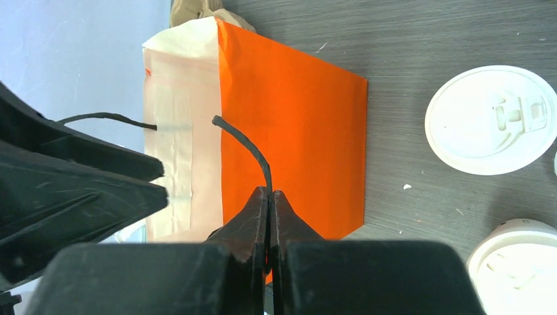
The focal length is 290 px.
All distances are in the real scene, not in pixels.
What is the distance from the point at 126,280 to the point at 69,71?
75.3 cm

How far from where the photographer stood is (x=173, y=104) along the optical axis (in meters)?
0.278

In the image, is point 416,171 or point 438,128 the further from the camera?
point 416,171

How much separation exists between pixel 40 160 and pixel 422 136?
37.6 centimetres

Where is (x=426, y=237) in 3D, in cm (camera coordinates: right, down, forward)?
(19.5, 9.9, 36.4)

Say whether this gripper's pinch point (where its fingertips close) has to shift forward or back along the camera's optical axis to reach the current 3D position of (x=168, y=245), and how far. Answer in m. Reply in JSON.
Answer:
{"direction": "back", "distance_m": 0.115}

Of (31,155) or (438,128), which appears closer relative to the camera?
(31,155)

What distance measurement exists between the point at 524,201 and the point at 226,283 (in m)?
0.383

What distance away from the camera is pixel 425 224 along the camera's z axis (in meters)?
0.364

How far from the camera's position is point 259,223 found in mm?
96

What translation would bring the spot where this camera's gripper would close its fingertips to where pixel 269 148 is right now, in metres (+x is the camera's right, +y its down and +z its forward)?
(-0.002, -0.029, 0.092)

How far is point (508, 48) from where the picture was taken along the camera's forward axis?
0.303 meters

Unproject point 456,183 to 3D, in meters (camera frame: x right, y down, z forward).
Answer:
(0.219, 0.027, 0.340)

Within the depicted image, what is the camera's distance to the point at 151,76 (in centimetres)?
26.1

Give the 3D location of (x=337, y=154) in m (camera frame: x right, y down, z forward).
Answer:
(0.074, -0.008, 0.338)

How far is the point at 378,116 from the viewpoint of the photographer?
392 millimetres

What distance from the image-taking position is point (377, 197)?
0.401 metres

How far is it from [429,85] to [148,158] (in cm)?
33.3

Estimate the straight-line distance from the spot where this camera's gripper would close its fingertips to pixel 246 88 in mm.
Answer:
102

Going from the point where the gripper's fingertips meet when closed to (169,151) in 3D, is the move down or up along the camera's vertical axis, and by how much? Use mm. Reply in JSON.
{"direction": "up", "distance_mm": 28}

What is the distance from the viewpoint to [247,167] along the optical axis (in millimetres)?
223

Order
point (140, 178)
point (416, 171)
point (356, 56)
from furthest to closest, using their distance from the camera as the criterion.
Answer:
point (356, 56) → point (416, 171) → point (140, 178)

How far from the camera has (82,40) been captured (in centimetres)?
62.0

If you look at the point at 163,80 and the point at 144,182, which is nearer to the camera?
the point at 144,182

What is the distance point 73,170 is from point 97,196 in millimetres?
18

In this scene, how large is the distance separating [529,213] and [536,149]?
139 mm

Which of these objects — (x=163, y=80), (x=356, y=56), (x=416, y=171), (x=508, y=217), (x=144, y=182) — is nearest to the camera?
(x=144, y=182)
